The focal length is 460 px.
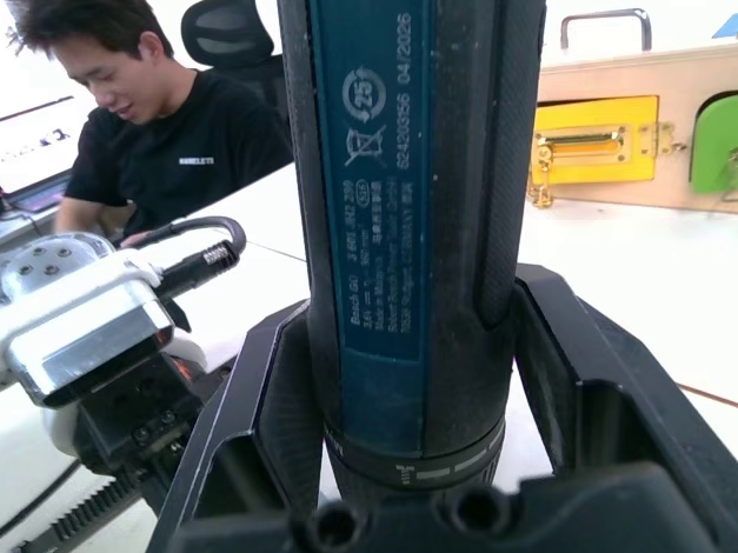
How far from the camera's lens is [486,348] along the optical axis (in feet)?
0.24

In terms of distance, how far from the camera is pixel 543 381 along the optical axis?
6.9 cm

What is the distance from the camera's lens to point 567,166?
0.41 meters

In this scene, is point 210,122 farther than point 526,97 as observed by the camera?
Yes

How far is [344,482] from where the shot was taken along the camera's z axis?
9.3 cm

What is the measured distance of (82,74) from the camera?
79.5 centimetres

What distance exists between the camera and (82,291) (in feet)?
0.43

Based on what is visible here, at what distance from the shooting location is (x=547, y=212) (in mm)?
413

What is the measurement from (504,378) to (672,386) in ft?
0.09

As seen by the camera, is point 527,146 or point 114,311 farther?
point 114,311

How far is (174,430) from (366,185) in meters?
0.12

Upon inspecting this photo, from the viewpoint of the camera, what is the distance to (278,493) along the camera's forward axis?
0.214 feet

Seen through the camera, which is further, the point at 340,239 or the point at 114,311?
the point at 114,311

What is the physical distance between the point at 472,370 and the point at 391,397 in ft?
0.04

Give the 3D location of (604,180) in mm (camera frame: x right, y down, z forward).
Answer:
(204, -83, 397)

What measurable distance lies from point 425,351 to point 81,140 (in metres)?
1.08

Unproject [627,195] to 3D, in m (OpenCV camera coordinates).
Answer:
(0.224, -0.070, 0.396)

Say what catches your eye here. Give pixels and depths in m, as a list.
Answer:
- person [157, 122]: 0.885 m
